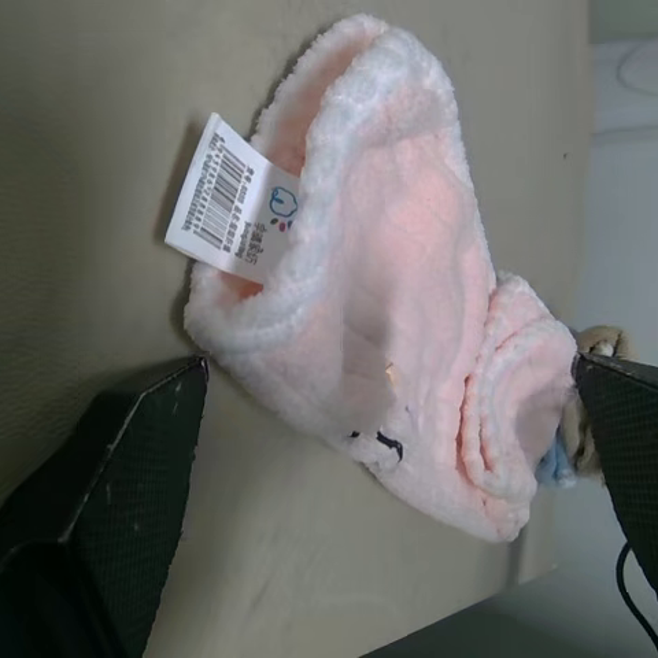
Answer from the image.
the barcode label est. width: 0.8 inches.
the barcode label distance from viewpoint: 3.7 inches.
